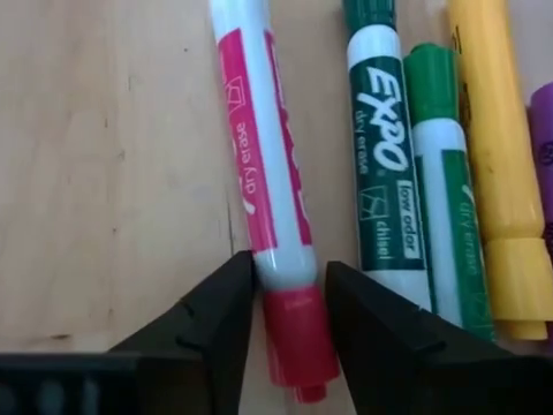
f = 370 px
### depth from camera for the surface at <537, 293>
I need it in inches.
4.4 in

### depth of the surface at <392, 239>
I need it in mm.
104 mm

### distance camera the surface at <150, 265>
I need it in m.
0.102 m

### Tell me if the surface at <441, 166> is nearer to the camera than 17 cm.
Yes

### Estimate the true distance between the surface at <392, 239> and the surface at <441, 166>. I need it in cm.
3.0 cm

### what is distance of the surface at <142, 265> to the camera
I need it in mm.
102 mm

